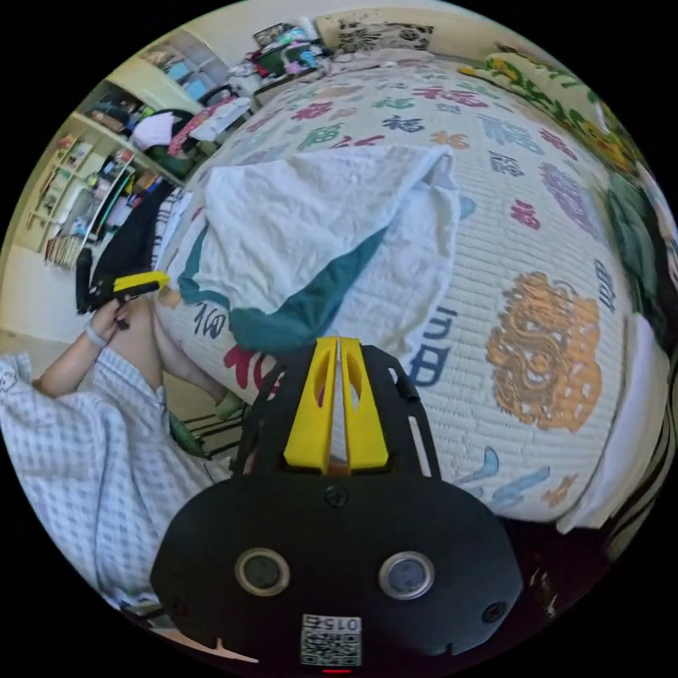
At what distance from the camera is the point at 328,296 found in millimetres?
217

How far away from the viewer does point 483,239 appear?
18.2 centimetres

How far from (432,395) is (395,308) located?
0.10 metres

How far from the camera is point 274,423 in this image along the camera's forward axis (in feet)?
0.23

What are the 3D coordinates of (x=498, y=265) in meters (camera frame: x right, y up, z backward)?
(0.190, 0.092, -0.175)

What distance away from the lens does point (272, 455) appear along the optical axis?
0.195 feet

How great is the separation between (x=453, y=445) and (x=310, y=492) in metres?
0.19

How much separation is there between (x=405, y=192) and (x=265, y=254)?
0.738 feet

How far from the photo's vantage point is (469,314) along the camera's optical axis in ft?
0.60

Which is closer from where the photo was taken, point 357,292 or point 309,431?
point 309,431

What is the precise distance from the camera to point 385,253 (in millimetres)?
216

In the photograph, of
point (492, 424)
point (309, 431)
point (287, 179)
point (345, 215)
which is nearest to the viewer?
point (309, 431)

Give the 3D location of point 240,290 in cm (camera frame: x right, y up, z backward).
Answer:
(-14.9, 8.6, -28.7)

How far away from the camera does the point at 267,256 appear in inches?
10.93

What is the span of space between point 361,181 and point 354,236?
4.54 inches

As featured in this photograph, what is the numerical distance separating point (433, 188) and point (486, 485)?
379 millimetres

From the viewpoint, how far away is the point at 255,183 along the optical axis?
334mm

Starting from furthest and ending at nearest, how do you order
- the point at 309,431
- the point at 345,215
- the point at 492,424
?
1. the point at 345,215
2. the point at 492,424
3. the point at 309,431

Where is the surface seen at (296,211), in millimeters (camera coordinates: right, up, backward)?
(-61, 214, -274)

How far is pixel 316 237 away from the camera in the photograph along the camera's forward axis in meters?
0.25

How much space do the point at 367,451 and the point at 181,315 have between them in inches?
18.16

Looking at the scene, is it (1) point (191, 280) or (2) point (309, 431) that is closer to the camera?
(2) point (309, 431)
